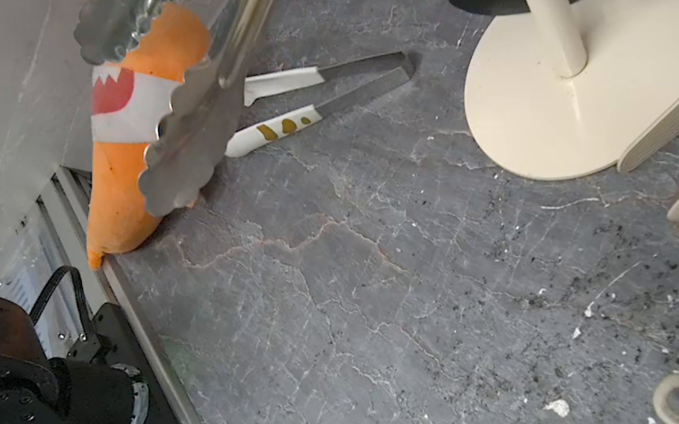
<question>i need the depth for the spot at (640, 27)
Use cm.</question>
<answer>30.2 centimeters.</answer>
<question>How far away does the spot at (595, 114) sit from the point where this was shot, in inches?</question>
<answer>Maybe 11.8 inches.</answer>
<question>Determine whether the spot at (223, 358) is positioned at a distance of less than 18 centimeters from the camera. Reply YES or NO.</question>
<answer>NO</answer>
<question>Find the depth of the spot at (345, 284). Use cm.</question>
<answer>The camera is 36.9 centimeters from the spot at (345, 284).</answer>
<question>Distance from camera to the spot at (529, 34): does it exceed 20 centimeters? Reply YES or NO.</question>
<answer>YES</answer>
